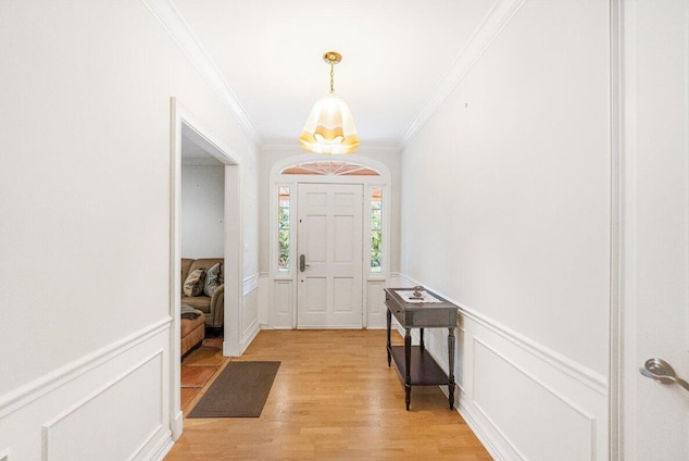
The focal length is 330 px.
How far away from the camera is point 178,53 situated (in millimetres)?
2242

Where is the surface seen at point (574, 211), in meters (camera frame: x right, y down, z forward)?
(1.00, -0.08, 1.43)

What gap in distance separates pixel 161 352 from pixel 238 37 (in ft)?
7.13

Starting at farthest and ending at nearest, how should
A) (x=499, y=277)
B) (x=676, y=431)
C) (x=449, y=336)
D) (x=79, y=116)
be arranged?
(x=449, y=336), (x=499, y=277), (x=79, y=116), (x=676, y=431)

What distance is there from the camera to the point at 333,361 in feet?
12.2

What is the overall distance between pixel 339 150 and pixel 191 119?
3.72ft

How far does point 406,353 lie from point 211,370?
2.10 meters

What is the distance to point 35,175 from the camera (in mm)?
1159

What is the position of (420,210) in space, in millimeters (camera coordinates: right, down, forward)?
(905, -241, 3950)

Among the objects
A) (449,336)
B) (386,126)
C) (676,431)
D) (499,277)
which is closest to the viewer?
(676,431)

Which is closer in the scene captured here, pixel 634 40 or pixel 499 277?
pixel 634 40

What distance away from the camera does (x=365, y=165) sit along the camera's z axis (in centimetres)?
511

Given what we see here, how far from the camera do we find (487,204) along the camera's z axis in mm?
2235

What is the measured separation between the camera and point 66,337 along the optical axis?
1.30m

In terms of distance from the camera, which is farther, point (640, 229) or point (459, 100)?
point (459, 100)

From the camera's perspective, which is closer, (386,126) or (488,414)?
(488,414)

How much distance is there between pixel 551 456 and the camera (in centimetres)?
158

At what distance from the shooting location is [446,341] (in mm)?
3040

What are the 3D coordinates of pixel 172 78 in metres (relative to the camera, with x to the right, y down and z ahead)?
(-1.13, -0.99, 2.15)

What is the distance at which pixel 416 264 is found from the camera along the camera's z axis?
4073 mm

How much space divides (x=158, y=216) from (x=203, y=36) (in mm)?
1323

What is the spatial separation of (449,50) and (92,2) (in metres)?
2.18

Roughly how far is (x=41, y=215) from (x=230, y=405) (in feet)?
7.05
